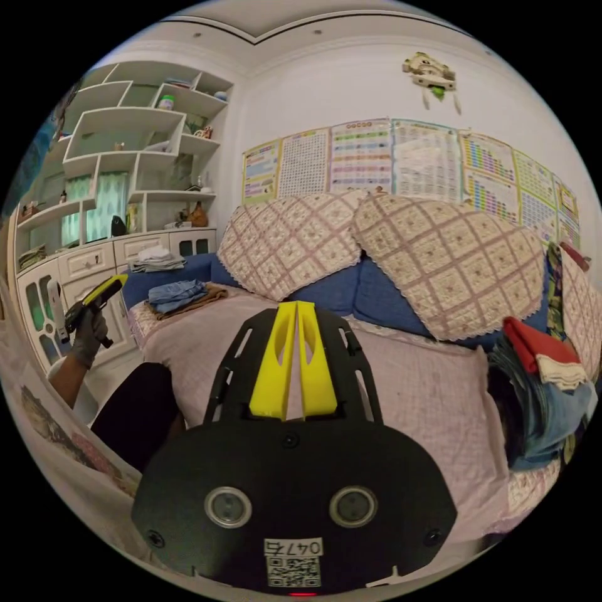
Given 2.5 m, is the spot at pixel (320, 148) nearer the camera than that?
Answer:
Yes.
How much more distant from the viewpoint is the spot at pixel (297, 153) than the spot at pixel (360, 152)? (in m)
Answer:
Looks like 0.24 m.
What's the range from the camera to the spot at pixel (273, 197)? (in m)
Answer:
1.50 m, roughly.
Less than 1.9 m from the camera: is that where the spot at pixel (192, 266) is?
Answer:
Yes.
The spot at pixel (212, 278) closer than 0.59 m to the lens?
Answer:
No.
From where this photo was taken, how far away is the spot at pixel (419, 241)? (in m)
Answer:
Roughly 0.67 m from the viewpoint.
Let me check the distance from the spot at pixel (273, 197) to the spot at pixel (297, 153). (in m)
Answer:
Straight line: 0.47 m.
